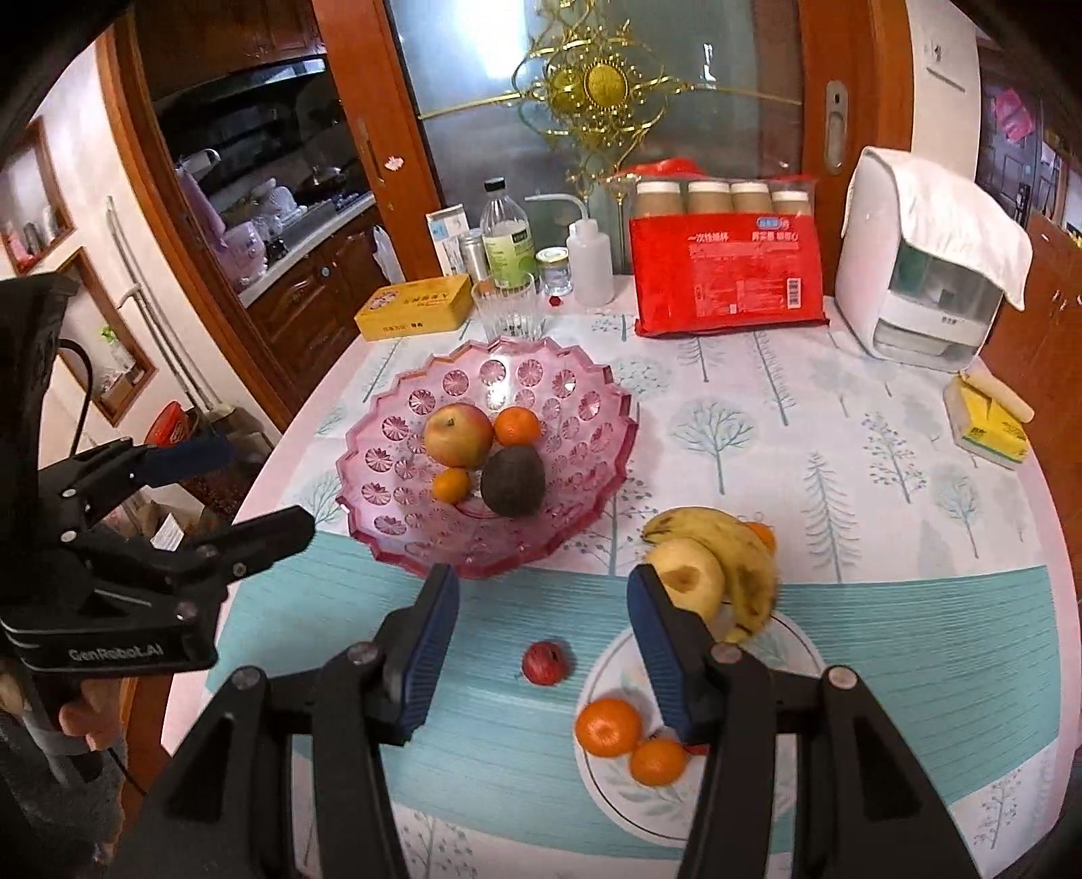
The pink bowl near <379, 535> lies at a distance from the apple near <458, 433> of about 12.0 centimetres.
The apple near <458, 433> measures 6.8 centimetres across.
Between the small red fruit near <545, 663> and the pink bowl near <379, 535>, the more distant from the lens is the pink bowl.
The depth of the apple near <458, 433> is 37.9 centimetres.
